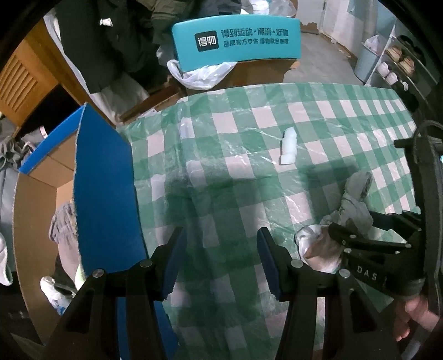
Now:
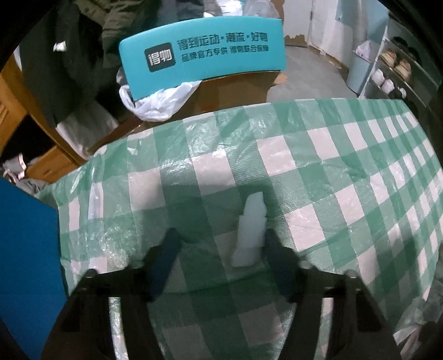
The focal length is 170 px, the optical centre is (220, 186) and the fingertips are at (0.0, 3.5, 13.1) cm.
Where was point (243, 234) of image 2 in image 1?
[285, 146]
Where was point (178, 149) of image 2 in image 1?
[243, 103]
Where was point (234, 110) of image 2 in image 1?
[273, 84]
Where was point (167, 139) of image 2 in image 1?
[235, 96]
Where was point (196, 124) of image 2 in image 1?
[252, 90]
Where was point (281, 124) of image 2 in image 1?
[300, 95]
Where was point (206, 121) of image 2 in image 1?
[258, 89]
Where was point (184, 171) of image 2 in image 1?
[247, 115]
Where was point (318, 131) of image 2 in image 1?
[323, 102]
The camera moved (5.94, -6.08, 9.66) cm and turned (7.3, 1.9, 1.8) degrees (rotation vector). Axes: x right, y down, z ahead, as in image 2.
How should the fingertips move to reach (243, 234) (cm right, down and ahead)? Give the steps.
Same point in image 1: (285, 146)
Lens distortion: too large to triangulate
Depth ≈ 11.6 cm
Right of the camera = (x − centre x) × depth / focal length = (243 − 220) × 11.6 / 170 = 1.6 cm
Down from the camera = (y − centre y) × depth / focal length = (234 − 186) × 11.6 / 170 = 3.3 cm
From the fingertips = (right, down, depth) − fingertips = (1.6, 3.3, 11.6) − (0.0, 3.5, 13.1) = (1.6, -0.2, -1.5) cm
Between the fingers? yes
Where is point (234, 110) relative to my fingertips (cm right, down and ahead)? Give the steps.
Same point in image 1: (273, 84)
Lens distortion: too large to triangulate
Depth ≈ 15.1 cm
Right of the camera ≈ 1.3 cm
Down from the camera ≈ -7.3 cm
From the fingertips = (right, down, depth) − fingertips = (1.3, -7.3, 15.1) − (0.0, 3.5, 13.1) = (1.3, -10.8, 2.0) cm
Between the fingers? no
